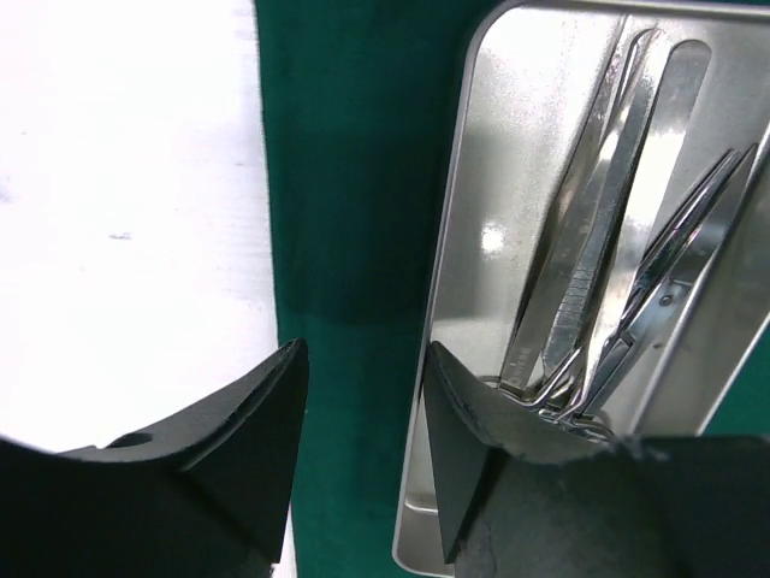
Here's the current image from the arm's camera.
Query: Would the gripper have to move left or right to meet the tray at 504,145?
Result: Right.
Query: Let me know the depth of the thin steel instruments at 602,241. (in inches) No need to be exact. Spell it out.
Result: Five inches.
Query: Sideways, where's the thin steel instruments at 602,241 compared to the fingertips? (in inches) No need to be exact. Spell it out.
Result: Three inches to the right.
